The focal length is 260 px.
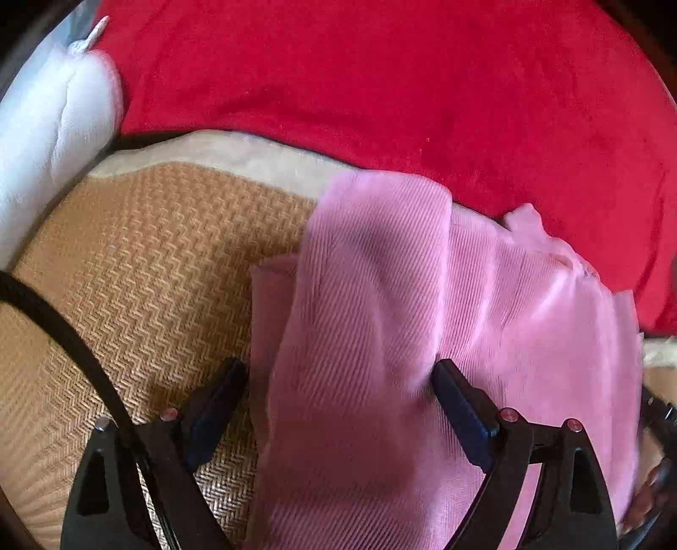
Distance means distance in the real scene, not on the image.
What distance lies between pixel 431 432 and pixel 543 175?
0.311 meters

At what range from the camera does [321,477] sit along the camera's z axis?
73 mm

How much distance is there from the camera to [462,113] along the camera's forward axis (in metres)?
0.210

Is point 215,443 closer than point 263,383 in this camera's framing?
Yes

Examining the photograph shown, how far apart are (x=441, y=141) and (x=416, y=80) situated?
7.5cm

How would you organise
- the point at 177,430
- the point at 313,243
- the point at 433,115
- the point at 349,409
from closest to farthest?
the point at 177,430, the point at 349,409, the point at 313,243, the point at 433,115

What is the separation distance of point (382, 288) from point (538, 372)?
0.131 m

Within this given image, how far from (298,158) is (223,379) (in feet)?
0.506

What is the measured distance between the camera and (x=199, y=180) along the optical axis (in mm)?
139

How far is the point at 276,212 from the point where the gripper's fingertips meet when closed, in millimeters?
87

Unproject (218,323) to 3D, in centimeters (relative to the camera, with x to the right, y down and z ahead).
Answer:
(-5.3, 1.5, 10.7)

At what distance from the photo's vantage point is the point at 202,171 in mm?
144

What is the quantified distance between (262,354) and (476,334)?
0.110 meters

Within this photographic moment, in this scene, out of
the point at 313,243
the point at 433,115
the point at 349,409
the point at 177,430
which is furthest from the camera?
the point at 433,115

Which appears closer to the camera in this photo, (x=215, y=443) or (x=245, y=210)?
(x=215, y=443)

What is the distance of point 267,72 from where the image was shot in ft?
0.637

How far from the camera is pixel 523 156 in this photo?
21.4cm

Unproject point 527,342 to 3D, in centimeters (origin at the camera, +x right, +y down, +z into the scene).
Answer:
(12.7, 3.5, 13.8)

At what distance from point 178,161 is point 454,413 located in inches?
8.77

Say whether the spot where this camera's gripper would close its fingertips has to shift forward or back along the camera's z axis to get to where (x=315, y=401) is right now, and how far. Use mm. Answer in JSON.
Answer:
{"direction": "back", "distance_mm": 44}

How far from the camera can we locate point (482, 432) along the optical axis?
0.064 metres

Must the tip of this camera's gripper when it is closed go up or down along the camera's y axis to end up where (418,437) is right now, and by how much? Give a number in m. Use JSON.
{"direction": "down", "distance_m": 0.026}

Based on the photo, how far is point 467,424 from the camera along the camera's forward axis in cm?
7.4

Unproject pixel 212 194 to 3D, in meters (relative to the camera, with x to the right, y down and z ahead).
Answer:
(-0.075, -0.058, 0.135)

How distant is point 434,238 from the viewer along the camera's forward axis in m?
0.115

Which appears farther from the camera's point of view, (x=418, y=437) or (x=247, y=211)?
(x=247, y=211)

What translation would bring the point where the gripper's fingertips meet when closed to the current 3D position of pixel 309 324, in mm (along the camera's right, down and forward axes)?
(-10, -22, -32)
